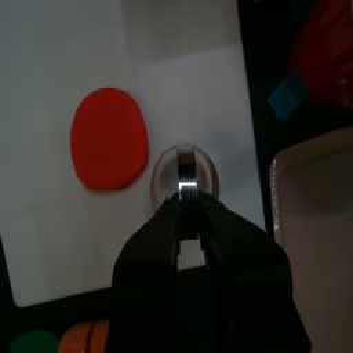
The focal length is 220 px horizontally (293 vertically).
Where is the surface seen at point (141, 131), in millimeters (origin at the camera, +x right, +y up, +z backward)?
(-34, 34, -217)

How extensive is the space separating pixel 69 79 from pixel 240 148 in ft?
0.61

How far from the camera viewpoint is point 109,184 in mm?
222

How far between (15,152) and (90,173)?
0.281 ft

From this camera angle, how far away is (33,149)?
0.751ft

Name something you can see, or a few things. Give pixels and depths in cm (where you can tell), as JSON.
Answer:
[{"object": "round metal cutter", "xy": [186, 171]}, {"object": "flat red dough", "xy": [111, 138], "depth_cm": 21.8}, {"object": "white cutting board", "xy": [179, 69], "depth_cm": 21.7}, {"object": "pink tray", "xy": [316, 193], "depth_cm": 23.6}]

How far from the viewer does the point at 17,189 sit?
0.763 ft

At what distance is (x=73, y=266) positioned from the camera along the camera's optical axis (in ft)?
0.78

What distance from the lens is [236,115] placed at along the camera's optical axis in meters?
0.22

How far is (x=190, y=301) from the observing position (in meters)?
0.24

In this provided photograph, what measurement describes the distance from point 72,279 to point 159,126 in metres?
0.16

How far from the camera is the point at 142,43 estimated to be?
217mm

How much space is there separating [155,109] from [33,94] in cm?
12.9

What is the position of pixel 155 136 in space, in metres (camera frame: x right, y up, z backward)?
(-0.021, 0.032, -0.222)

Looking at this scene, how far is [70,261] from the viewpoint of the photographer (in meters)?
0.24
